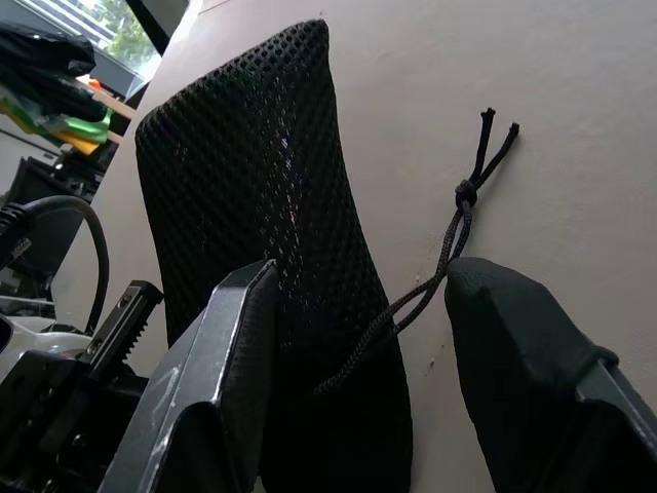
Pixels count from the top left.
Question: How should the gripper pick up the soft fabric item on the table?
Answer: Close the fingers gently around a fold of the fabric and lift it slowly so it doesn't slip.

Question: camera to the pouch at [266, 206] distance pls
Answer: approx. 12.1 cm

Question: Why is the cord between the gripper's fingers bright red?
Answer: The cord between the fingers is actually black, not red.

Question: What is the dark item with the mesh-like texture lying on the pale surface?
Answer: A mesh fabric pouch

